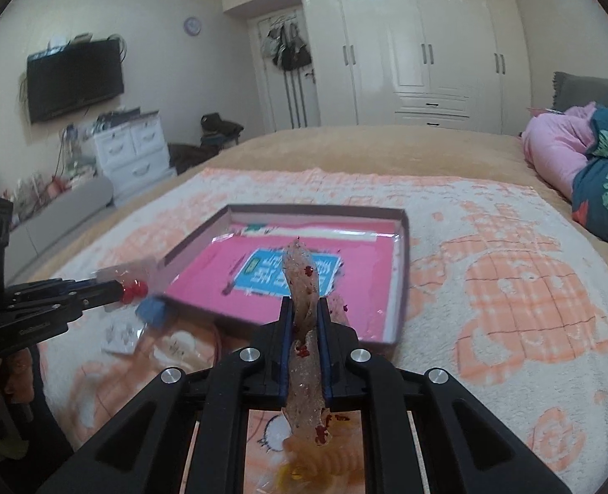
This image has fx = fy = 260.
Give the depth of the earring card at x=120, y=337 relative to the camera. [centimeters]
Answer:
22 cm.
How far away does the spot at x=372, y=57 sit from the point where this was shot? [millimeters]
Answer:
1946 mm.
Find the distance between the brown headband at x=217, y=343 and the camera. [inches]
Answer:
8 in.
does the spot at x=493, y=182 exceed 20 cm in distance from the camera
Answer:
Yes.
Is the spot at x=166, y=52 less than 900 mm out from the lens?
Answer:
No.
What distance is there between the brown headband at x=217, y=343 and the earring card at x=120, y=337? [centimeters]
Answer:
14 cm.
